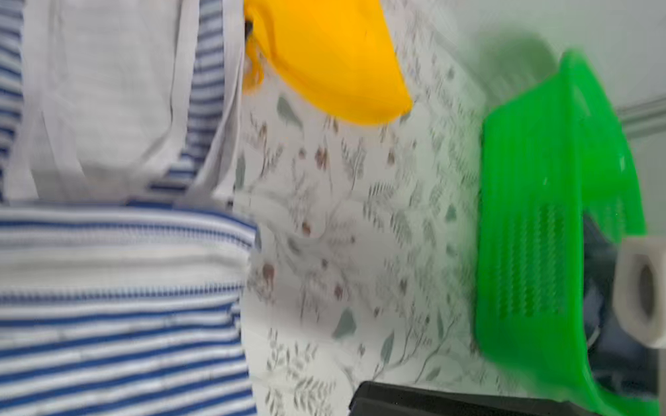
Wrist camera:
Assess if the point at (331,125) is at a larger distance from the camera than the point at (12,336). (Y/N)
Y.
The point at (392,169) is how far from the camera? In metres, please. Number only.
0.461
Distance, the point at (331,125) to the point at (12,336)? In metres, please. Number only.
0.294
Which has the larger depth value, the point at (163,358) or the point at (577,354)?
point at (577,354)
